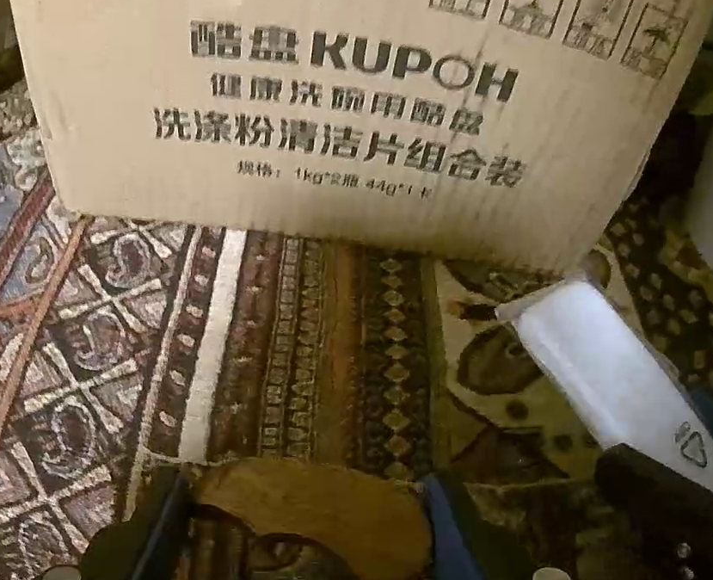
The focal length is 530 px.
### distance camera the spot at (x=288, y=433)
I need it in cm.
approx. 16.0 centimeters

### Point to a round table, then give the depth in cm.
not visible

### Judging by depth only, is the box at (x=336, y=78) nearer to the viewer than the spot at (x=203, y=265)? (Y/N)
Y

